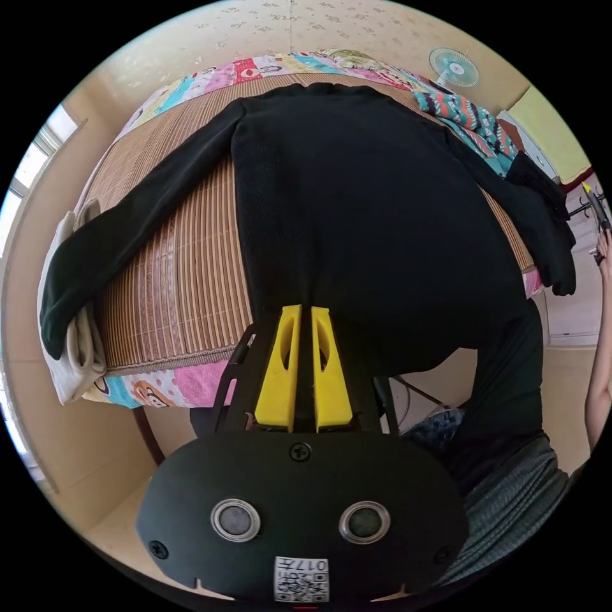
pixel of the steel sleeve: no steel sleeve visible
viewer distance to the surface at (414, 365) (millimeters): 259
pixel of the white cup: can't see any white cup
direct distance the black long sleeve @ (357, 210)–the surface at (289, 199) (millimeters): 103
d(the surface at (405, 322), the surface at (197, 276)) (millimeters): 310
